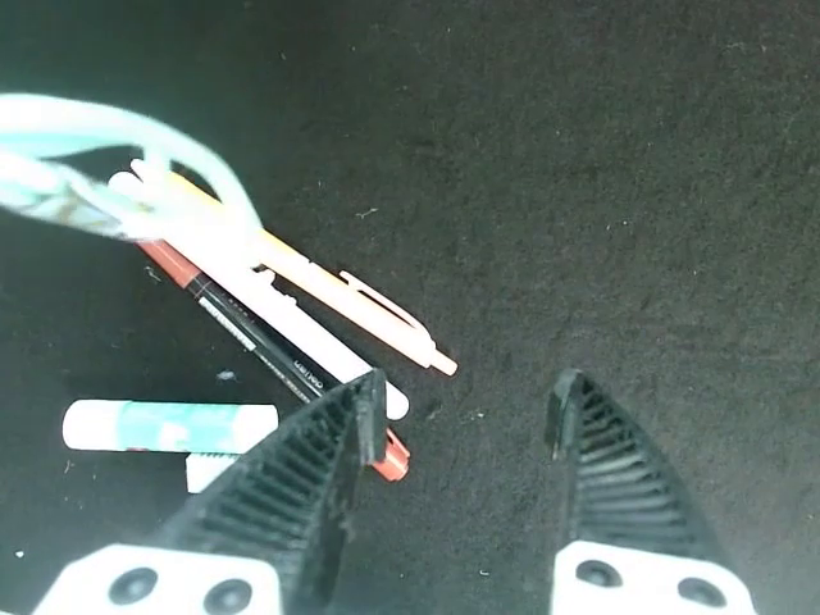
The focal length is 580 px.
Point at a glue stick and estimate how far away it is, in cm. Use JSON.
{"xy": [95, 423], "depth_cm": 23.3}
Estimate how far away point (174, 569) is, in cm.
7.6
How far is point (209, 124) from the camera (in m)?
0.226
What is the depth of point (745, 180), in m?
0.229
